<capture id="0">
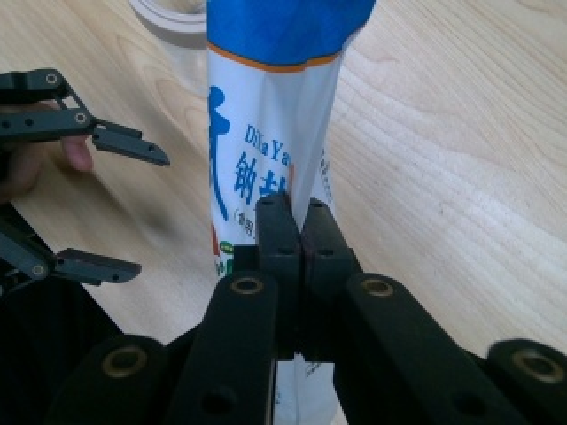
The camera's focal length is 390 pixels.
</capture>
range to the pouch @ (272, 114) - 10.3 cm
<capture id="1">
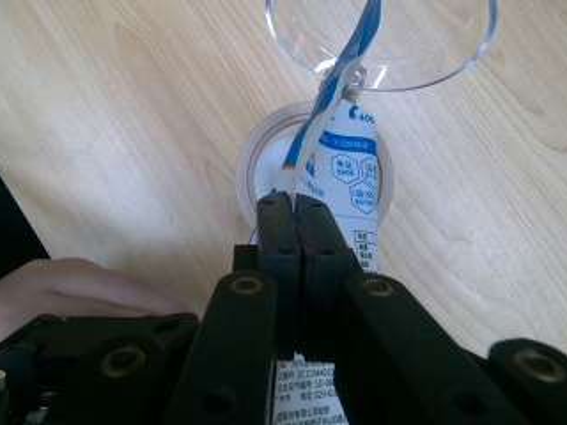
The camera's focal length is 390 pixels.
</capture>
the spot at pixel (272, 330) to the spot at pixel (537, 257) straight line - 29.2 cm
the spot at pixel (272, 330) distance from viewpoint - 6.2 cm
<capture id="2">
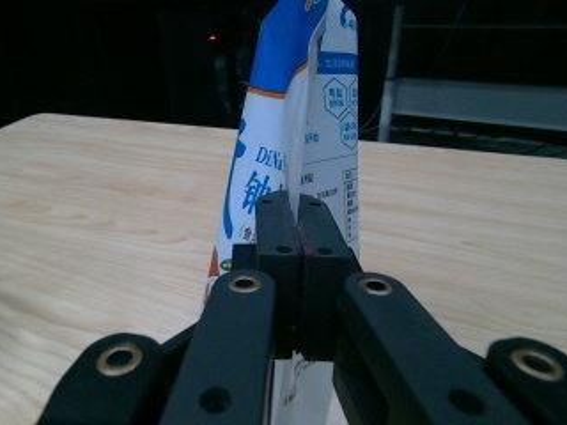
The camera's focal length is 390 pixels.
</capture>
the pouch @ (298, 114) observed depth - 10.9 cm
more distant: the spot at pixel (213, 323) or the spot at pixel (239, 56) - The spot at pixel (239, 56)
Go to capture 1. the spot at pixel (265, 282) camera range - 7.4 cm
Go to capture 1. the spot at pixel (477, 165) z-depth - 28.8 cm
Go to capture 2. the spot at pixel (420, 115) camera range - 155.9 cm
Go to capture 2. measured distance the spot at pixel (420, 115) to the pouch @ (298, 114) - 158.5 cm
